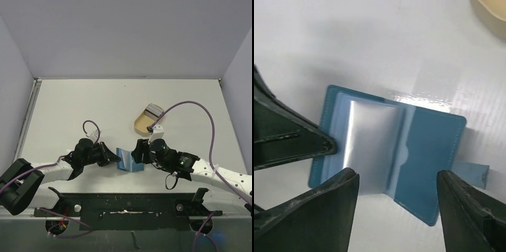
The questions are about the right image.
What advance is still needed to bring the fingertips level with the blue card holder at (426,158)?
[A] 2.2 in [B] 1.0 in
A
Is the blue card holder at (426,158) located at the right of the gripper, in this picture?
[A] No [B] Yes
B
